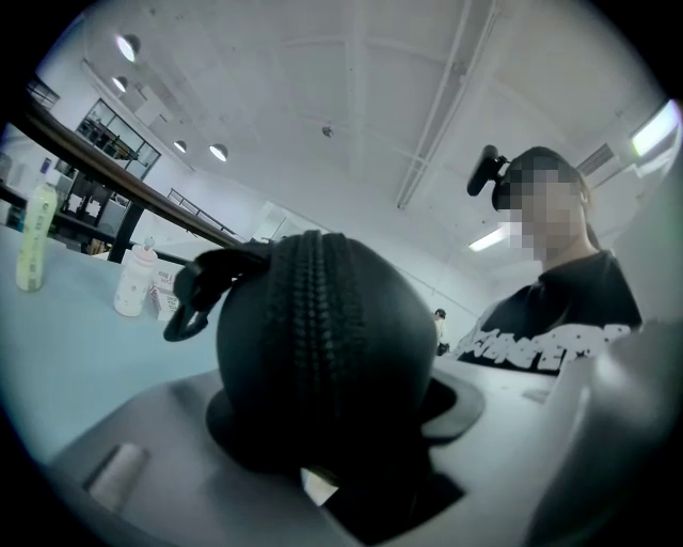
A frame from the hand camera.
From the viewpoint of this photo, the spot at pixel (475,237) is 2.95 m away.
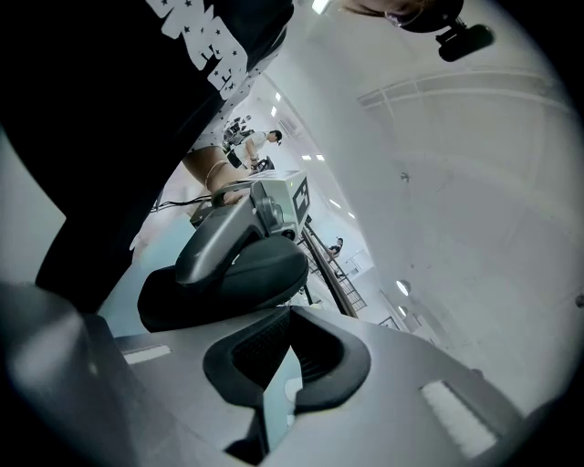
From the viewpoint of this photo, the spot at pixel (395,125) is 1.80 m away.
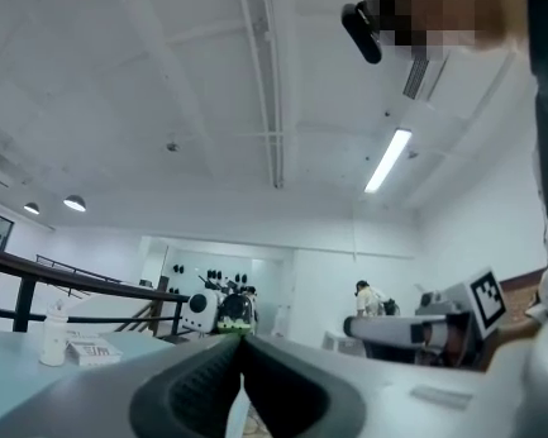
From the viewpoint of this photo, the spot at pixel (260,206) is 4.04 m away.
